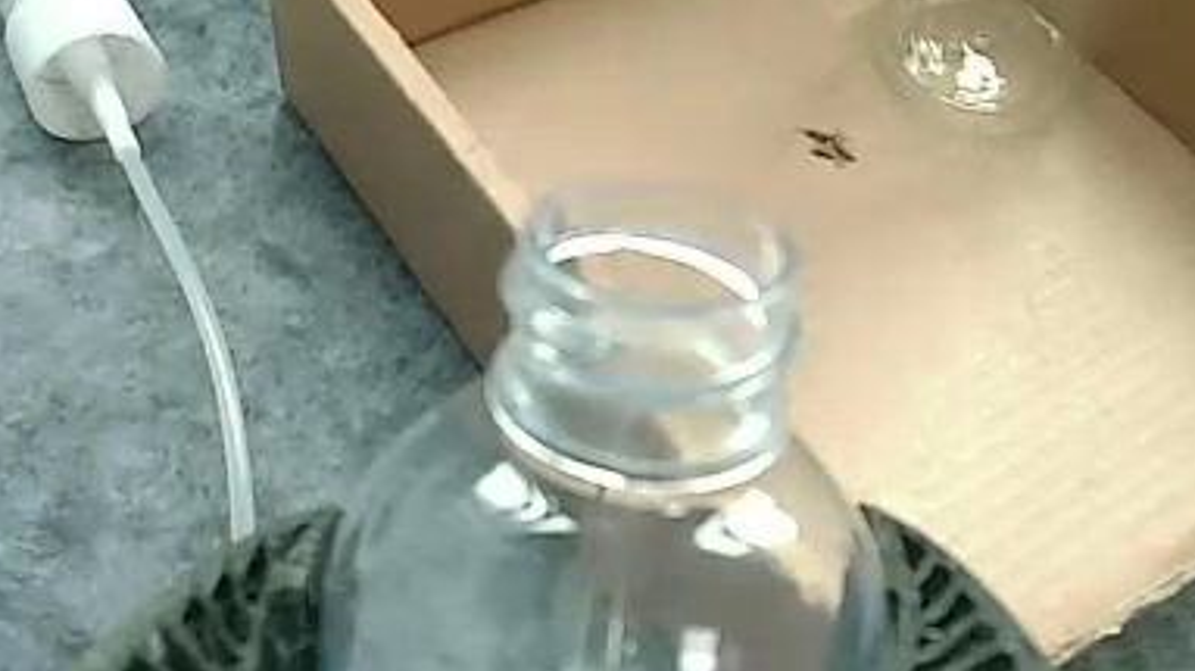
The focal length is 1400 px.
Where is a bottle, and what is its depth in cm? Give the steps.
Position in the image: (606, 616)
Endpoints: (326, 607), (884, 607)
Span in the image = 884 - 326 = 558 px
Real span ~ 4.2 cm
Depth = focal length * real span / span in the image = 1400 * 4.2 / 558 = 10.5 cm
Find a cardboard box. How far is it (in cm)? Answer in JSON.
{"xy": [1106, 335], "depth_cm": 24.4}
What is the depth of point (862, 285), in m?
0.246
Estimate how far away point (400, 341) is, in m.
0.231
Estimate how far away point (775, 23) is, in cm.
28.4
